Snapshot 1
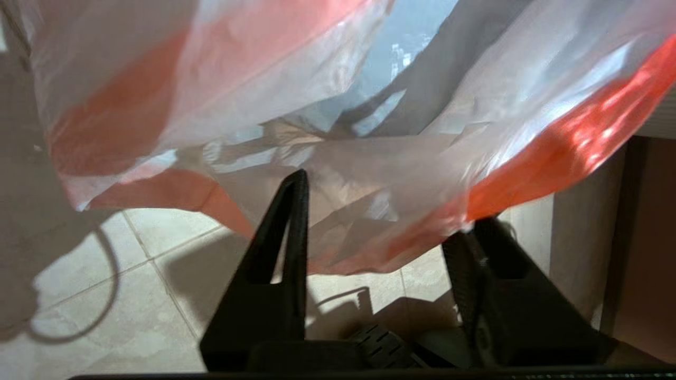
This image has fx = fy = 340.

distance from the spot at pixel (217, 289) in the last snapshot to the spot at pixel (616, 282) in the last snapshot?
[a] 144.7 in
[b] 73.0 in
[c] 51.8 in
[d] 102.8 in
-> c
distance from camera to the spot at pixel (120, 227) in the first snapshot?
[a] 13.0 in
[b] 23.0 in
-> a
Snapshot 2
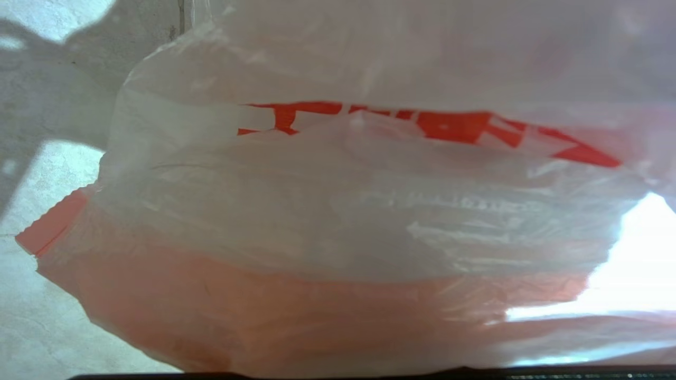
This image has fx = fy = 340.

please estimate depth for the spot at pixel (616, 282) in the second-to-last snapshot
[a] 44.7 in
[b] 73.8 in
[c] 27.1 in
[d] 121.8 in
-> a
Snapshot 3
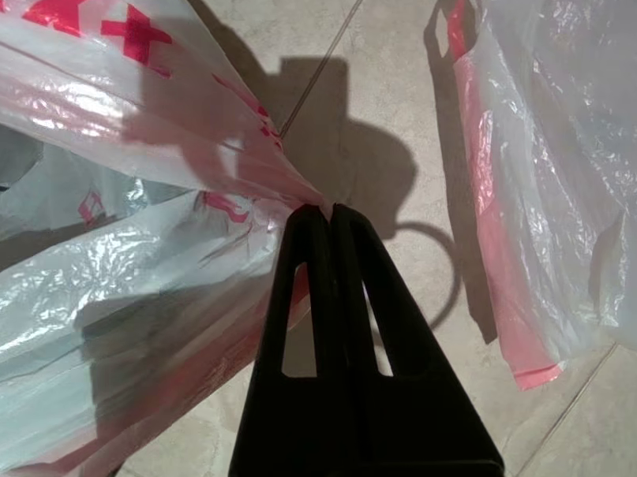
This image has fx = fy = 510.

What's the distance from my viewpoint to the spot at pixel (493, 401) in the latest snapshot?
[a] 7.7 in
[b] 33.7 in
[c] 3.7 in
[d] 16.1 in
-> d
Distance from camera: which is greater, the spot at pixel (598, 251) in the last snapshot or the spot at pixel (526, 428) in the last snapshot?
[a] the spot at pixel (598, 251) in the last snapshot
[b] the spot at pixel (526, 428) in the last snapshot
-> b
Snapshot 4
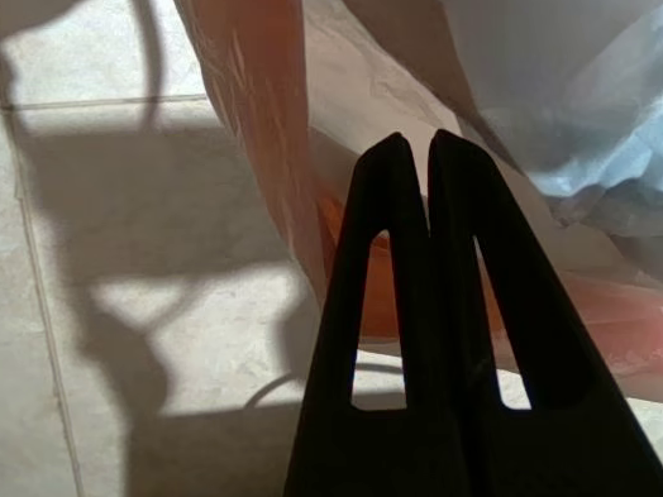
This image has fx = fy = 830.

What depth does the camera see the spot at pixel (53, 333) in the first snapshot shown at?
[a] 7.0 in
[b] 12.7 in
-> b
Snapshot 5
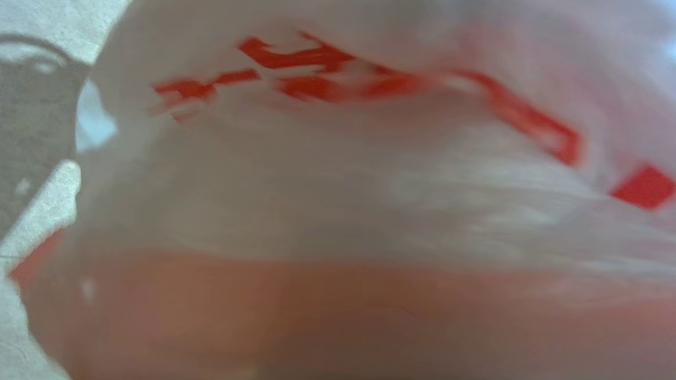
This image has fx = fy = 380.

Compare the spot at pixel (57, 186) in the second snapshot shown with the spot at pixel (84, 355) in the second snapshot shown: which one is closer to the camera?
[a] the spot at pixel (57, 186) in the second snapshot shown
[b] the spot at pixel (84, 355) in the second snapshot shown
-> a
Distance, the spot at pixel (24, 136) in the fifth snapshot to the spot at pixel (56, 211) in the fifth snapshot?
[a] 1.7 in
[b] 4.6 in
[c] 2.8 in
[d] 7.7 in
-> c
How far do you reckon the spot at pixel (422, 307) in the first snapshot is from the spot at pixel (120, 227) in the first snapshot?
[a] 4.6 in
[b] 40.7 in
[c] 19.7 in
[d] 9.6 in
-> c
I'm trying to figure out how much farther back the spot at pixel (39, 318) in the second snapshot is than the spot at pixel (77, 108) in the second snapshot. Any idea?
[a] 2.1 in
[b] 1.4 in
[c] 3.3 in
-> c
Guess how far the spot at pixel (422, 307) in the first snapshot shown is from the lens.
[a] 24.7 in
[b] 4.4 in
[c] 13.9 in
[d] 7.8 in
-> a
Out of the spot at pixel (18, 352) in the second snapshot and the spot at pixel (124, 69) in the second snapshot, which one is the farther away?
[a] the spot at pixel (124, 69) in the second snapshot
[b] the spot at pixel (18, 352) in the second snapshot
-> b
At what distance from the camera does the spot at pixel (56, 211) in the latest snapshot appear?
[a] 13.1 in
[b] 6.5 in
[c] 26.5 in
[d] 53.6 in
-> a
